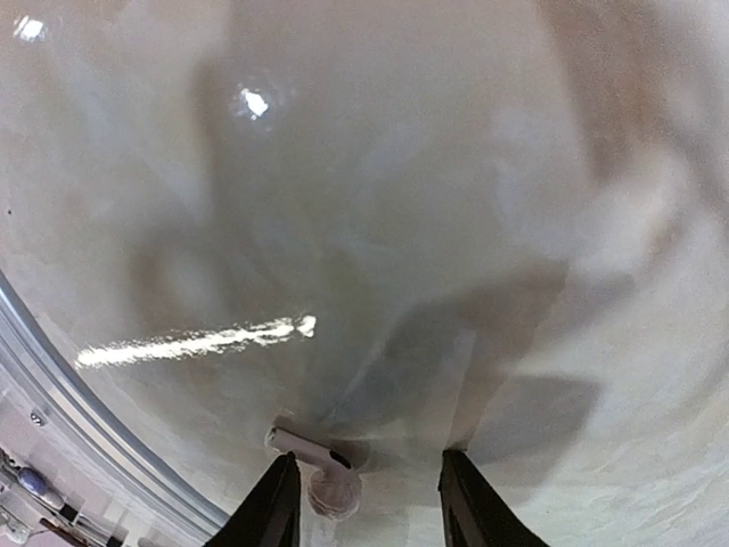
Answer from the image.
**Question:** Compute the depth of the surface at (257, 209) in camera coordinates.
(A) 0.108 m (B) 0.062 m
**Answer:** B

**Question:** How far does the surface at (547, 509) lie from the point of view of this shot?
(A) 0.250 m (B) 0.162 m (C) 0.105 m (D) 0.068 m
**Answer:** C

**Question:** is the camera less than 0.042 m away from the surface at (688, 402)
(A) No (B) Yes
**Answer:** A

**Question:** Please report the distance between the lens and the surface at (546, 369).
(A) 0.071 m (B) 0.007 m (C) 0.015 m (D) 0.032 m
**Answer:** A

